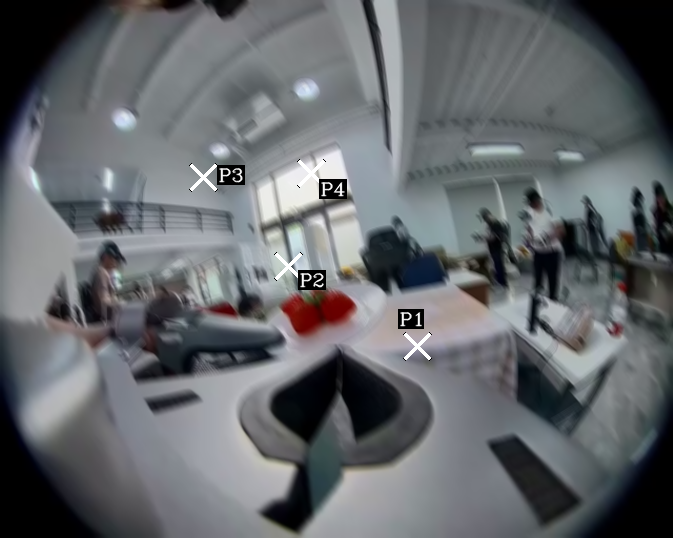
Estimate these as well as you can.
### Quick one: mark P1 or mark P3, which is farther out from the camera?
Mark P3.

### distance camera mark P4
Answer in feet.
15.0 feet.

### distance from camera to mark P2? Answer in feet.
16.6 feet.

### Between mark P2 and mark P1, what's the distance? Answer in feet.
16.5 feet.

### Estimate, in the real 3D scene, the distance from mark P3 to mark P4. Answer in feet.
12.9 feet.

